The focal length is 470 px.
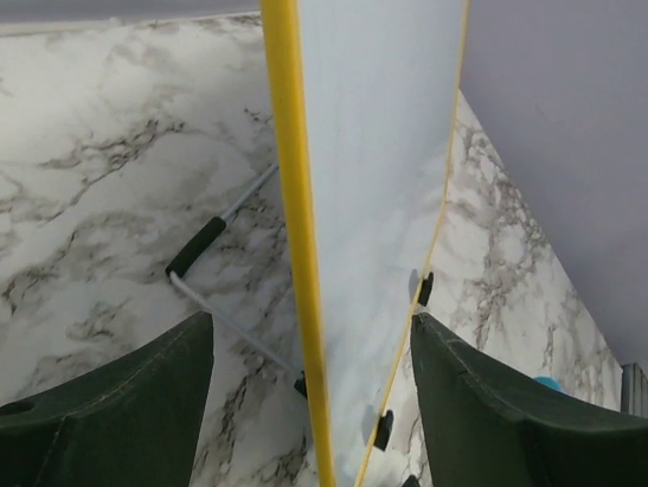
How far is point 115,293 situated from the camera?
0.24 m

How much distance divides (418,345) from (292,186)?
59 mm

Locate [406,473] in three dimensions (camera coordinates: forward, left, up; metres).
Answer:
(0.339, -0.062, -0.173)

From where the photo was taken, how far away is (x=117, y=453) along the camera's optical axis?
0.08 metres

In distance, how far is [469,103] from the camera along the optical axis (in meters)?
0.78

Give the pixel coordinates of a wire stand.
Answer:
(217,229)

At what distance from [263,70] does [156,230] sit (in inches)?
7.67

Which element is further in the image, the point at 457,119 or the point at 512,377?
the point at 457,119

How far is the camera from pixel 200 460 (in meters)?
0.24

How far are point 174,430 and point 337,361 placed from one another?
7.3cm

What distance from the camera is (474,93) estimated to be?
2.507ft

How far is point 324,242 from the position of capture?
0.426ft

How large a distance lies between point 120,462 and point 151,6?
34.2 centimetres

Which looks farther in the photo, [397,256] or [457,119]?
[457,119]

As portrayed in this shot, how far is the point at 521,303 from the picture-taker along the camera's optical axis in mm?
591

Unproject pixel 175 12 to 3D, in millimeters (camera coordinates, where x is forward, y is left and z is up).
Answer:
(358, 112, 174)

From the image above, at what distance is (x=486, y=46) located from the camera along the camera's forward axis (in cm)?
72.9

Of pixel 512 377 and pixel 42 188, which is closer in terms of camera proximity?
pixel 512 377
